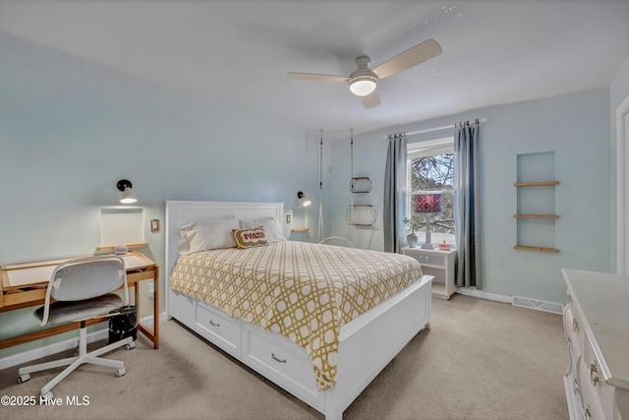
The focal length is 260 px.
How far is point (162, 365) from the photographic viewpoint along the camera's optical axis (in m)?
2.05

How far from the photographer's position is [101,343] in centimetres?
239

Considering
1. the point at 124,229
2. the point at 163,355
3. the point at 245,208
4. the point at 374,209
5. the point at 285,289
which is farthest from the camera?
the point at 374,209

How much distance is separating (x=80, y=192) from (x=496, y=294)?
16.0 ft

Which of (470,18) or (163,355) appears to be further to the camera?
(163,355)

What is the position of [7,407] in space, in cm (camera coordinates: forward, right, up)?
(161, -190, -122)

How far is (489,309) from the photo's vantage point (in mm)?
3213

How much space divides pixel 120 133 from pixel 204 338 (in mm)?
2160

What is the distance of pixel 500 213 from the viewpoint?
11.3ft

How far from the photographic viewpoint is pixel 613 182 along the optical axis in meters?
2.70

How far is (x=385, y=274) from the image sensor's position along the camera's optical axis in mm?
2061

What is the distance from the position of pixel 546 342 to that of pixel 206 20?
3945mm

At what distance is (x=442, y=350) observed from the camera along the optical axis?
2.28m

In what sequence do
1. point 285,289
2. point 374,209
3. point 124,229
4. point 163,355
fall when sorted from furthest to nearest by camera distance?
point 374,209
point 124,229
point 163,355
point 285,289

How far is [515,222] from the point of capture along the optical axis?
3.36m

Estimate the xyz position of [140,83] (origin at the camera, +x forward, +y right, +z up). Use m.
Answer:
(2.70, -1.81, 1.31)

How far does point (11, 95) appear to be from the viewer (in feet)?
6.68

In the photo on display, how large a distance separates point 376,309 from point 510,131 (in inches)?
122

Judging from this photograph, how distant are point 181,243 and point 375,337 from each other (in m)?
2.19

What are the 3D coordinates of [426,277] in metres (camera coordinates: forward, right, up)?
(2.70, 1.16, -0.71)

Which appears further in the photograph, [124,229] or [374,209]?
[374,209]

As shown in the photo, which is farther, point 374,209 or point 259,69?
point 374,209

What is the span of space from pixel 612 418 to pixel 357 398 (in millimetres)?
1291
